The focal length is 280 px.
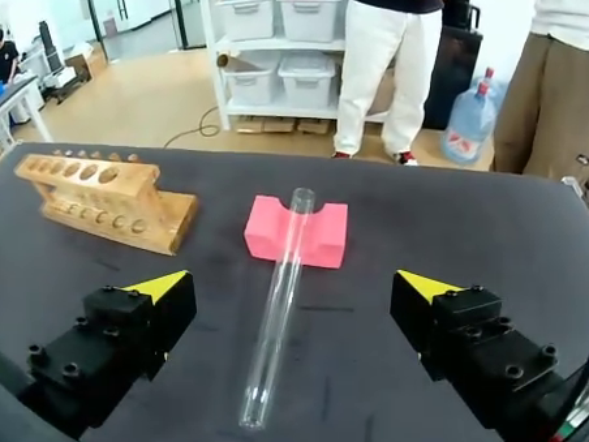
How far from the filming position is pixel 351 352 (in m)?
0.19

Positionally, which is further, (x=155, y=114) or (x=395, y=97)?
(x=155, y=114)

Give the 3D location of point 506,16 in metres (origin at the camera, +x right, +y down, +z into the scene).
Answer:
(1.423, -1.279, 1.016)

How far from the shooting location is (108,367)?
50 millimetres

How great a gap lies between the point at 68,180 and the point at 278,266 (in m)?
0.21

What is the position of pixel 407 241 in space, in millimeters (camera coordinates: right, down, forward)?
(108, 23, 250)

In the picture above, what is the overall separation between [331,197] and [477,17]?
1728 millimetres

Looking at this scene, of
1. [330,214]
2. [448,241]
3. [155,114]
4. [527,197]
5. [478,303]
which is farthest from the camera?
[155,114]

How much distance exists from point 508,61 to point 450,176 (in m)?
1.94

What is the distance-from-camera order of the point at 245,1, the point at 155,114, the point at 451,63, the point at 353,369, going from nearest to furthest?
1. the point at 353,369
2. the point at 245,1
3. the point at 451,63
4. the point at 155,114

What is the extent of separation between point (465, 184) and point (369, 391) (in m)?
0.26

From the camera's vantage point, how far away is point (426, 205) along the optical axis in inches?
10.87

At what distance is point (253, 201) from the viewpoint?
0.29 m

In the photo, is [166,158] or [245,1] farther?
[245,1]

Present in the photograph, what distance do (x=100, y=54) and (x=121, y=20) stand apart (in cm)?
83.5

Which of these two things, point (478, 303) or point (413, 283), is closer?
point (478, 303)

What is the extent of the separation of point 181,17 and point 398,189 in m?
3.58

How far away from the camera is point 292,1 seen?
93.0 cm

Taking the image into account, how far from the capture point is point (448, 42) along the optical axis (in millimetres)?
1099

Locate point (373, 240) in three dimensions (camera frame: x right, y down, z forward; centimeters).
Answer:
(7.4, 2.0, 25.3)

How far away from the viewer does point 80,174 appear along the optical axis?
19.7cm

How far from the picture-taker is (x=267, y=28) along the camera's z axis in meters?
1.11

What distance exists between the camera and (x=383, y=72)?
97.3cm
